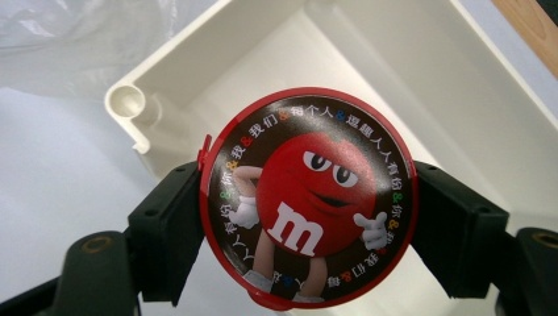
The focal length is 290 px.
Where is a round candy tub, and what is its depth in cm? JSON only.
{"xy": [307, 208], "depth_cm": 8.1}
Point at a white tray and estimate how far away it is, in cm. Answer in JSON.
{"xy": [367, 73], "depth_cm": 24.8}
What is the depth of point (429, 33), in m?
0.20
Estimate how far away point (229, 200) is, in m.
0.08
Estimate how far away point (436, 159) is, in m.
0.25
